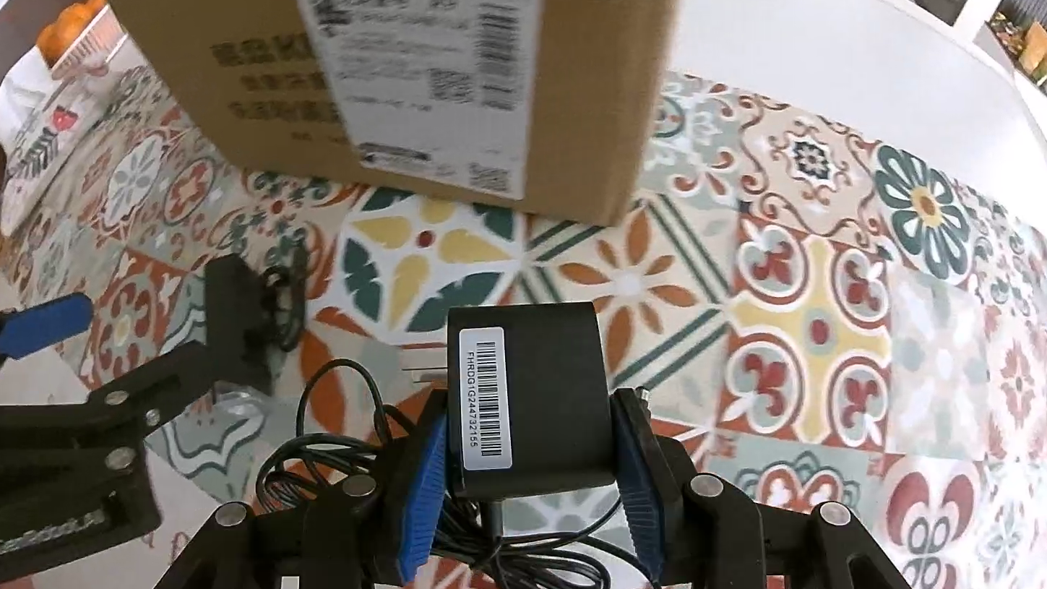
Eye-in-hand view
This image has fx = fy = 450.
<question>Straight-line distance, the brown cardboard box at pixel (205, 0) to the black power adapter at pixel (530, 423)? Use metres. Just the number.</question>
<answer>0.18</answer>
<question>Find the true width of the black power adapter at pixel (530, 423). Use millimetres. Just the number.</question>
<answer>40</answer>
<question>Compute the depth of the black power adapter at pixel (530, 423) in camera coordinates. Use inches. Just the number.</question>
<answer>4</answer>
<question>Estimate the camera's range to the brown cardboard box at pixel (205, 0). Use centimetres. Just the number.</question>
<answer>10</answer>
